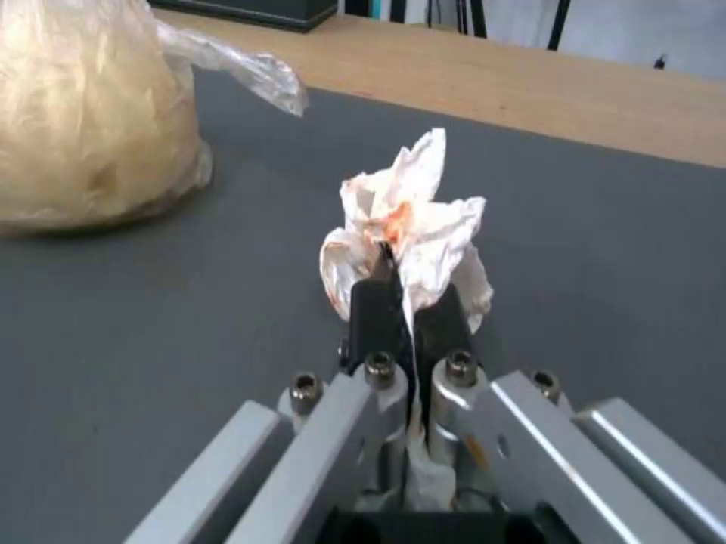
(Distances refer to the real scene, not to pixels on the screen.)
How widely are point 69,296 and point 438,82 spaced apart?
0.912ft

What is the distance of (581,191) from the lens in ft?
0.658

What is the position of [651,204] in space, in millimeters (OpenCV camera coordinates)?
(156, -27, 198)

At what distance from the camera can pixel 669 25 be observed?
7.223 feet

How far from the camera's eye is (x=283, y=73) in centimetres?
15.1

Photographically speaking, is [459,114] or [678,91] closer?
[459,114]

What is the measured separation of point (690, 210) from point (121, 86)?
27.2 centimetres

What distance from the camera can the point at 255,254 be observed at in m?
0.142

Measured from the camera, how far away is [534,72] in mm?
364

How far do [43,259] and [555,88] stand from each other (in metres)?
0.374

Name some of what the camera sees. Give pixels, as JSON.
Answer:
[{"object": "crumpled white tissue", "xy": [407, 218]}]

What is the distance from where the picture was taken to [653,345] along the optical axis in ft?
0.422

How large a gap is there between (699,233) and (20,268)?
29.2 cm

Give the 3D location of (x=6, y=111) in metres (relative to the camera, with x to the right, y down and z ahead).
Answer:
(-0.117, -0.039, 0.119)

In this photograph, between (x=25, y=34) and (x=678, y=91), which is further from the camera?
(x=678, y=91)

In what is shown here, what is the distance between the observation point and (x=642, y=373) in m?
0.120

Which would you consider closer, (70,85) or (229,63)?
(70,85)

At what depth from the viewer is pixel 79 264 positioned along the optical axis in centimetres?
13.0
